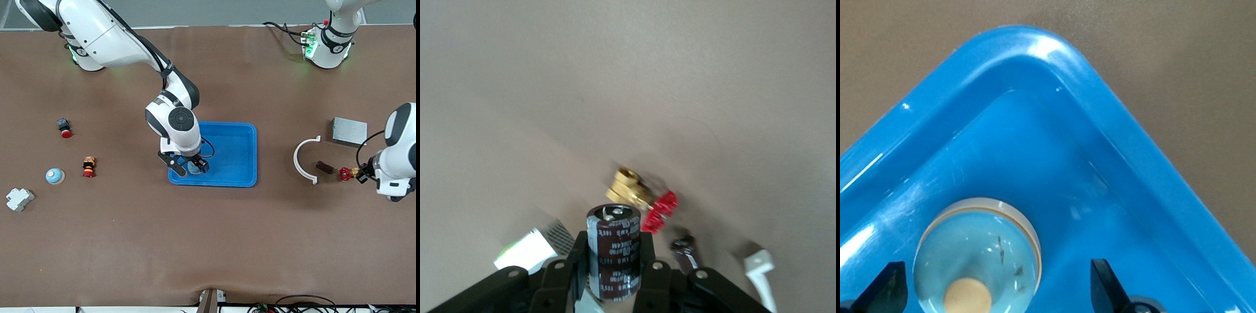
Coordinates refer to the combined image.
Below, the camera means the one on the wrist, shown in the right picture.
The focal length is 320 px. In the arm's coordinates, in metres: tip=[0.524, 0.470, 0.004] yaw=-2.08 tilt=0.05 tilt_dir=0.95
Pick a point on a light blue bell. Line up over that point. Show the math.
Light blue bell: at (978, 262)
Going straight down, the gripper lands at: (998, 266)
Error right in the picture ~ -0.005 m
Error up in the picture ~ 0.017 m
Picture right, in the arm's axes = (cos(yaw), sin(yaw)) = (cos(-2.08), sin(-2.08)) = (-0.487, -0.873)
Picture up, in the arm's axes = (-sin(yaw), cos(yaw)) = (0.873, -0.487)
Move = error right * picture right + error up * picture up = -0.005 * (-0.487, -0.873) + 0.017 * (0.873, -0.487) = (0.017, -0.004) m
Goal = tip + move = (0.524, 0.470) + (0.017, -0.004) = (0.541, 0.466) m
Length of the move = sqrt(0.017**2 + (-0.004)**2) = 0.017 m
Lined up to begin with (within 0.02 m)? 0.017 < 0.02, so yes
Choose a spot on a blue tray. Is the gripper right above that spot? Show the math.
Blue tray: at (1025, 61)
Going straight down, the gripper lands at: (998, 266)
Error right in the picture ~ 0.016 m
Error up in the picture ~ 0.100 m
Picture right, in the arm's axes = (cos(yaw), sin(yaw)) = (cos(-2.08), sin(-2.08)) = (-0.487, -0.873)
Picture up, in the arm's axes = (-sin(yaw), cos(yaw)) = (0.873, -0.487)
Move = error right * picture right + error up * picture up = 0.016 * (-0.487, -0.873) + 0.100 * (0.873, -0.487) = (0.080, -0.063) m
Goal = tip + move = (0.524, 0.470) + (0.080, -0.063) = (0.604, 0.407) m
Length of the move = sqrt(0.080**2 + (-0.063)**2) = 0.102 m
Lined up (within 0.02 m)? 0.102 >= 0.02, so no
